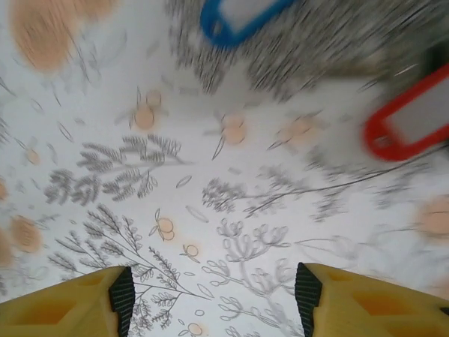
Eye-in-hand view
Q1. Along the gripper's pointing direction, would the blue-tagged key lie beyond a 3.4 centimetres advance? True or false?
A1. true

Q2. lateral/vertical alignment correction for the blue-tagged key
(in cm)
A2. 1.1 centimetres to the right, 7.9 centimetres up

